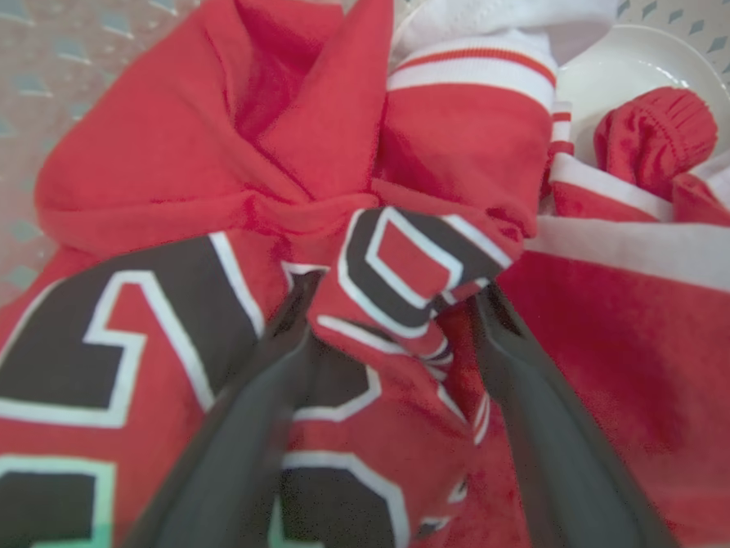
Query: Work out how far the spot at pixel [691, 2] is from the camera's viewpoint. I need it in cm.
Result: The depth is 10.8 centimeters.
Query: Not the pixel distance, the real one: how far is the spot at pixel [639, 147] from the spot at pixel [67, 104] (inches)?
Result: ~6.3 inches
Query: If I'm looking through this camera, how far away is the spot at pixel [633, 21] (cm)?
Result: Its depth is about 12.3 centimeters.
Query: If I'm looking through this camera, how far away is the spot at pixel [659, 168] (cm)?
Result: 11.0 centimeters from the camera.
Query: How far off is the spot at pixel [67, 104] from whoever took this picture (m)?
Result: Around 0.101 meters.
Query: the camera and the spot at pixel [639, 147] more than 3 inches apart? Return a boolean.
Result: true
